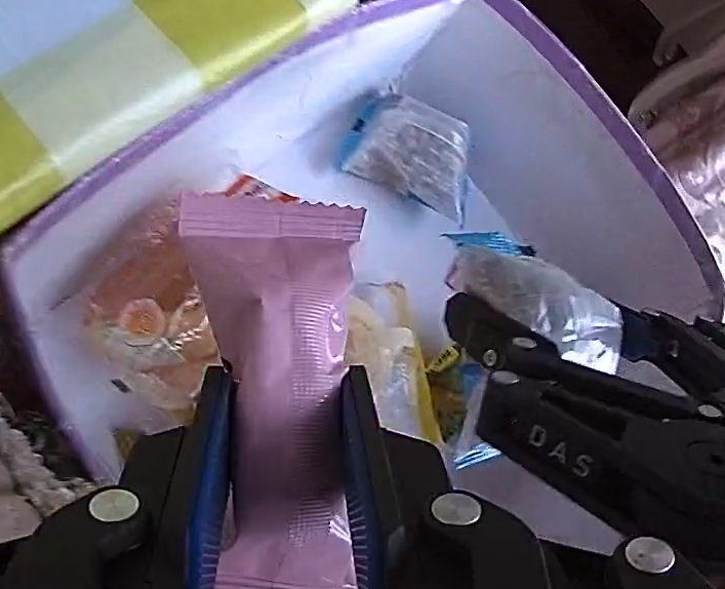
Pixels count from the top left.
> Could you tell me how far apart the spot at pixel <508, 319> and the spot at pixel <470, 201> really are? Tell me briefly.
About 22.1 centimeters apart.
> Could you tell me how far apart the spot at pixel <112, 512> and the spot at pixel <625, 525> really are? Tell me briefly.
About 11.4 centimeters apart.
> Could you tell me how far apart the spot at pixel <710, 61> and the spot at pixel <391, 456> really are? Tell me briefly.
About 132.1 centimeters apart.
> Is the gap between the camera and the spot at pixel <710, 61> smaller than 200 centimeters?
Yes.
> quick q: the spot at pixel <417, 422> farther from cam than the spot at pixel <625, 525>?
Yes.
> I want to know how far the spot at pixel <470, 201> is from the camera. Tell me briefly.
Estimated at 41.5 centimeters.
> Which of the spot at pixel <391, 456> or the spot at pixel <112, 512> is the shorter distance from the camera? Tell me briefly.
The spot at pixel <112, 512> is the nearer one.
